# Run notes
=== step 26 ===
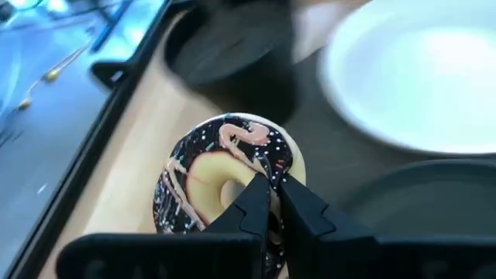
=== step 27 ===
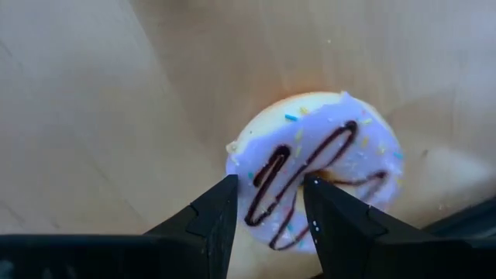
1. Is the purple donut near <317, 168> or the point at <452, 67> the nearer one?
The purple donut near <317, 168>
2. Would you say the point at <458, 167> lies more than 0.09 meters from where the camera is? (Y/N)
Y
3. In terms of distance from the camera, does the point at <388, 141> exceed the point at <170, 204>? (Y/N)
N
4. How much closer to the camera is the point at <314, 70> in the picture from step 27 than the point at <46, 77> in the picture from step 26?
2.346 meters
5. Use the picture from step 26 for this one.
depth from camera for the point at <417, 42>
About 0.237 meters
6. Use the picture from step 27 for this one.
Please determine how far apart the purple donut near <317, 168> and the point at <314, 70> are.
About 0.049 meters
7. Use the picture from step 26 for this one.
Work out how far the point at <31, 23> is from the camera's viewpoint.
About 3.361 meters
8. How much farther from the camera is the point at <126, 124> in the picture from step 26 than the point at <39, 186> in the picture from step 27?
0.214 meters
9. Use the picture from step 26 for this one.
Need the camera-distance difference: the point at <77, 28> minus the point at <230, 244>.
About 2.769 meters
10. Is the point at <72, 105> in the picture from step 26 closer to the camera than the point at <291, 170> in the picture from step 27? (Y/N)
N
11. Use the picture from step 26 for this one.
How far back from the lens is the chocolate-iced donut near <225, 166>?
About 0.115 meters
